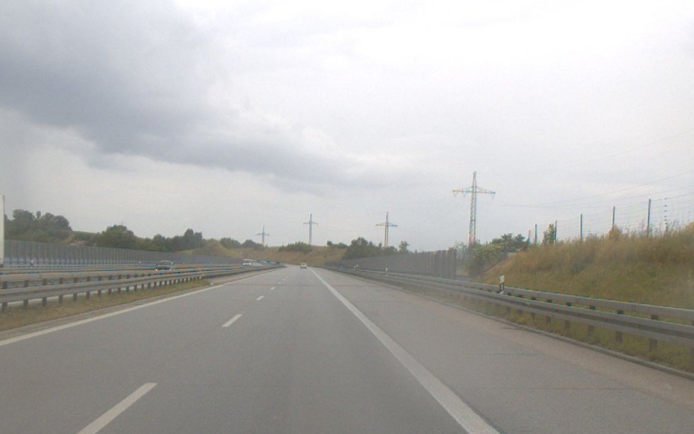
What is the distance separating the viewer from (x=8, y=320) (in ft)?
80.2

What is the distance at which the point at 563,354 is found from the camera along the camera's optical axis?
707 inches

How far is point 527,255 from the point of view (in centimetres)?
5069

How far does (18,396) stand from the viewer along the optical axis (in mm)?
11482

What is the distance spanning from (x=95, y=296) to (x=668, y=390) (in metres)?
26.9

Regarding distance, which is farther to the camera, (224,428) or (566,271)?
(566,271)

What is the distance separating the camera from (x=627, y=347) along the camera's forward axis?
19.1m

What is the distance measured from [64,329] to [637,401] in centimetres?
1477

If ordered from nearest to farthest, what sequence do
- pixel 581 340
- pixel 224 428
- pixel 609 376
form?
pixel 224 428
pixel 609 376
pixel 581 340

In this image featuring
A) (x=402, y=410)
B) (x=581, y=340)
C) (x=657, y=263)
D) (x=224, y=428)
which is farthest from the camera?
(x=657, y=263)

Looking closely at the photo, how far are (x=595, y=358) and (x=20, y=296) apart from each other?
50.1 feet

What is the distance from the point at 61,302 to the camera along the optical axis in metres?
32.1

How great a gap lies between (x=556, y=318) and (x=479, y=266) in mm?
29377

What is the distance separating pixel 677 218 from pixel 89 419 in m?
22.9

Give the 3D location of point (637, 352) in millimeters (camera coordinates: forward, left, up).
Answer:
(18642, -5228, -2327)

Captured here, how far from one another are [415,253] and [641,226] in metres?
40.8

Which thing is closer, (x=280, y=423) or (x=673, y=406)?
(x=280, y=423)

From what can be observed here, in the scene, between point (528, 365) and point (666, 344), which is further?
point (666, 344)

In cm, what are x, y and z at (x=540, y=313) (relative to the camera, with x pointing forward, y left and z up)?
(2883, -539, -259)

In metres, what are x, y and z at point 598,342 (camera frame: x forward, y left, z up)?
(20.89, -5.08, -2.43)

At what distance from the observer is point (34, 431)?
9.28m

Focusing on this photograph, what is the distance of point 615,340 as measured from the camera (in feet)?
66.7

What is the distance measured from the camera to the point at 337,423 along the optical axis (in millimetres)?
9877
